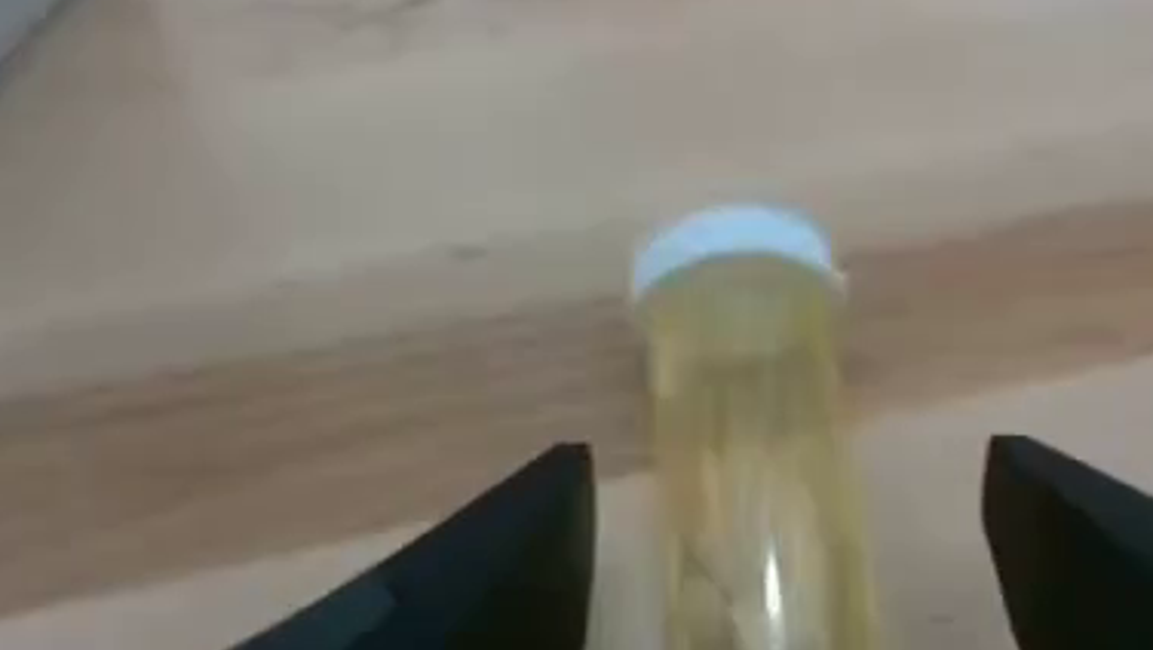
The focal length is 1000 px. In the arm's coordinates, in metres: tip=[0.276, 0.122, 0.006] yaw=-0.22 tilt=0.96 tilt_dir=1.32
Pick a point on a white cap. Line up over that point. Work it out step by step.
White cap: pixel (737, 240)
Spot straight below the gripper: (780, 503)
Offset right in the image: about -0.005 m
Offset up in the image: about 0.027 m
Image right, in the arm's axes = (cos(yaw), sin(yaw)) = (cos(-0.22), sin(-0.22)) = (0.976, -0.218)
Image up, in the arm's axes = (-sin(yaw), cos(yaw)) = (0.218, 0.976)
Move = offset right * image right + offset up * image up = -0.005 * (0.976, -0.218) + 0.027 * (0.218, 0.976) = (0.001, 0.027) m
Target = tip + move = (0.276, 0.122) + (0.001, 0.027) = (0.277, 0.149) m
Length of the move = sqrt(0.001^2 + 0.027^2) = 0.027 m
Lined up to begin with (within 0.02 m)? 0.027 >= 0.02, so no
